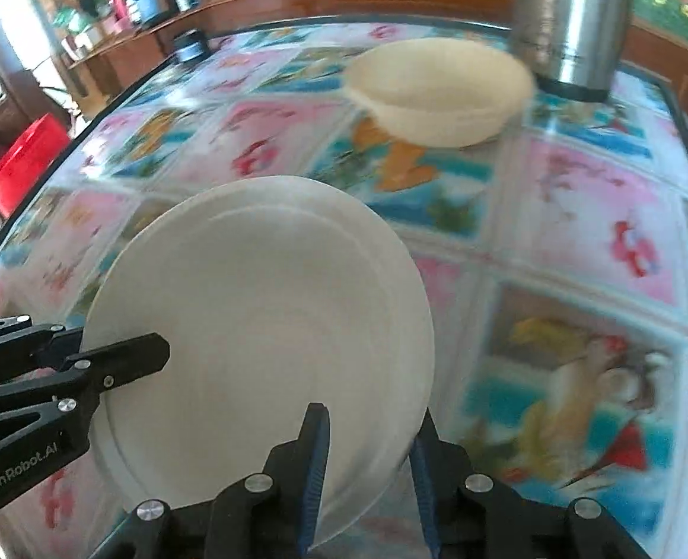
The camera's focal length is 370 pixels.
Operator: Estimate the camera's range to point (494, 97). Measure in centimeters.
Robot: Around 26.0 centimeters
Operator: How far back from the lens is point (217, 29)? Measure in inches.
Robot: Around 46.9 inches
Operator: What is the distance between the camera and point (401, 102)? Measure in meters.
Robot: Around 0.301 meters
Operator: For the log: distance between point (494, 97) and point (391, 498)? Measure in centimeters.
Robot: Around 29.6 centimeters
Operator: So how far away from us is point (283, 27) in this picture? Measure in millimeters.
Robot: Around 499 millimeters
